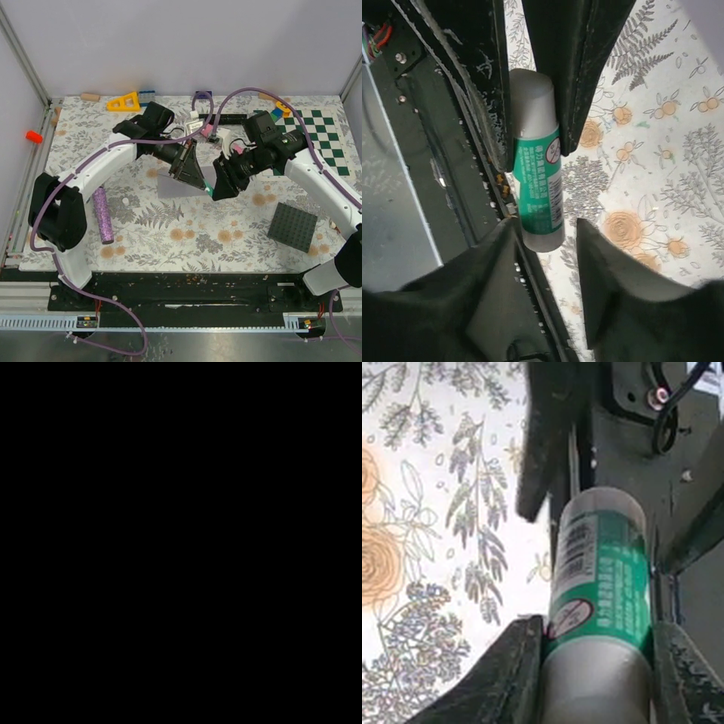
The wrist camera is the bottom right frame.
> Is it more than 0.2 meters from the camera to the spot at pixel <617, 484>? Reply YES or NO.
YES
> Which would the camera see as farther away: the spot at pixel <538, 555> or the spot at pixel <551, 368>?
the spot at pixel <538, 555>
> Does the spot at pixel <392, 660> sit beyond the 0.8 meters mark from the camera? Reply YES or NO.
NO
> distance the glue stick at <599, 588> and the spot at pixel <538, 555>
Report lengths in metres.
approximately 0.283 meters
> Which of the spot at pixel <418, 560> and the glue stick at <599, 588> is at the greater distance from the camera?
the spot at pixel <418, 560>
